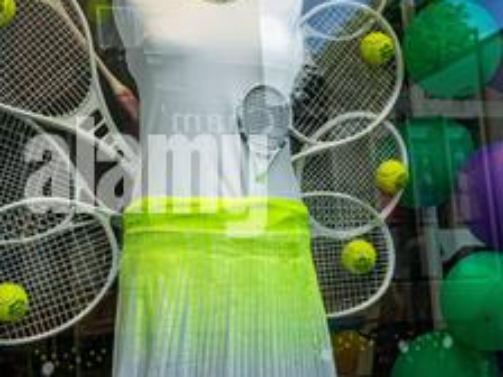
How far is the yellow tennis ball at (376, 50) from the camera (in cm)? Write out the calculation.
Opposite edges: (358, 47), (394, 48)
True span ≈ 8.1 cm
Apparent span = √((394 - 358)² + (48 - 47)²) = 36 px
Focal length ≈ 970 px
Depth = focal length × true span / apparent span = 970 × 8.1 / 36 = 218.2 cm
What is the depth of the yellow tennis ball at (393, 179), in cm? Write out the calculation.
Opposite edges: (391, 158), (391, 195)
True span ≈ 8.1 cm
Apparent span = 195 - 158 = 37 px
Depth = focal length × true span / apparent span = 970 × 8.1 / 37 = 212.4 cm
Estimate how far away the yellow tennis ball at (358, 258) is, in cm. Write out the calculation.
Opposite edges: (340, 256), (377, 256)
True span ≈ 8.0 cm
Apparent span = 377 - 340 = 37 px
Depth = focal length × true span / apparent span = 970 × 8.0 / 37 = 209.7 cm
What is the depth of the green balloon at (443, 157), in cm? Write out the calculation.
Opposite edges: (437, 117), (437, 206)
True span ≈ 20.1 cm
Apparent span = 206 - 117 = 89 px
Depth = focal length × true span / apparent span = 970 × 20.1 / 89 = 219.1 cm
